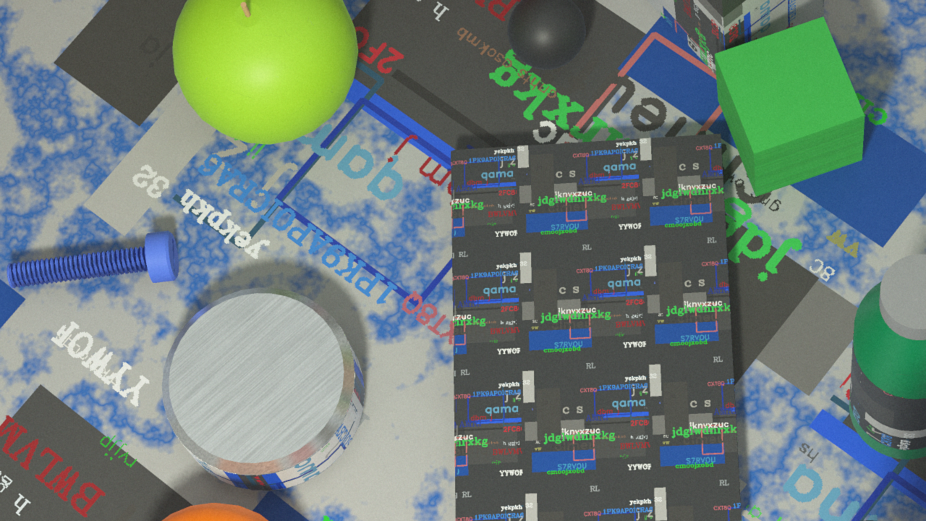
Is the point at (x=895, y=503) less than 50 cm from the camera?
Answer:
nope
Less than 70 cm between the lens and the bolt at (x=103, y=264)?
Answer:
nope
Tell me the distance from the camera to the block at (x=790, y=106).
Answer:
Roughly 109.2 cm from the viewpoint.
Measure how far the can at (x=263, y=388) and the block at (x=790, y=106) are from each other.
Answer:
I get 25.7 cm.
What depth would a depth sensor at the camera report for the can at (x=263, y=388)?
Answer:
Maybe 109.4 cm.
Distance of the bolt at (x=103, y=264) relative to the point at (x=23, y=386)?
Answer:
Approximately 6.6 cm.
